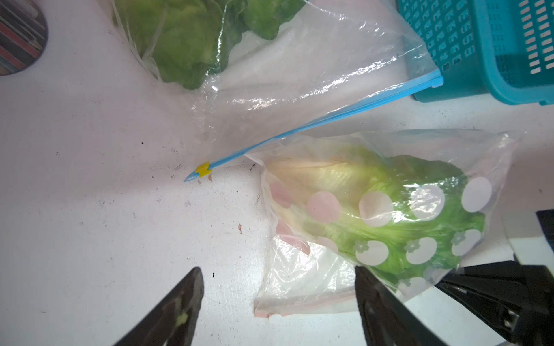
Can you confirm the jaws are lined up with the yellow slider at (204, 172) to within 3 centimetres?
No.

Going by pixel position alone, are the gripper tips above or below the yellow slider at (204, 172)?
The gripper tips appear below the yellow slider at (204, 172) in the photo.

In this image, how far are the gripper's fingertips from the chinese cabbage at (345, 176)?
The chinese cabbage at (345, 176) is 87 millimetres away.

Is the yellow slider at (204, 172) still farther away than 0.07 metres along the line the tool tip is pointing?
Yes.

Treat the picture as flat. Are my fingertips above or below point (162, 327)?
In the picture, the fingertips are above point (162, 327).

